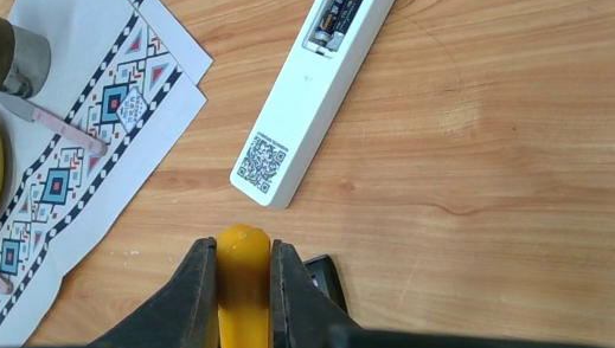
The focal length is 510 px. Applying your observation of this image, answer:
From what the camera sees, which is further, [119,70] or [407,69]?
[119,70]

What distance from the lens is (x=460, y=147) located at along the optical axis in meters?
0.25

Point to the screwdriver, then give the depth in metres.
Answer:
(244, 308), 0.135 metres

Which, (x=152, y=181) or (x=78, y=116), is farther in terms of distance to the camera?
(x=78, y=116)

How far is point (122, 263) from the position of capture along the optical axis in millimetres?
367

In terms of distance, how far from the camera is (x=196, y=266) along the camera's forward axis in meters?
0.12

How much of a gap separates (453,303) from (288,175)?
0.10 m

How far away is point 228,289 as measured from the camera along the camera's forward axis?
133 millimetres

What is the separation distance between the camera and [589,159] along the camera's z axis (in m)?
0.23

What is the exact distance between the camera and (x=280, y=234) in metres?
0.30

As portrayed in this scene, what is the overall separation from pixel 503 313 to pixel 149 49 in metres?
0.30

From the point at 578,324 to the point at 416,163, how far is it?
0.321ft

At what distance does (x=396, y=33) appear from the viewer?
28.1cm

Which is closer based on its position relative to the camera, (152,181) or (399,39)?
(399,39)

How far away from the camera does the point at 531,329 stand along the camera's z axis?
0.23 metres

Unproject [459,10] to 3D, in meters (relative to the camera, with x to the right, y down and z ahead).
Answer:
(0.074, -0.081, 0.266)

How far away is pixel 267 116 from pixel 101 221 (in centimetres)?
18.2

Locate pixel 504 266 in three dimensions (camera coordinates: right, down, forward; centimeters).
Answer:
(8.6, 4.1, 23.6)
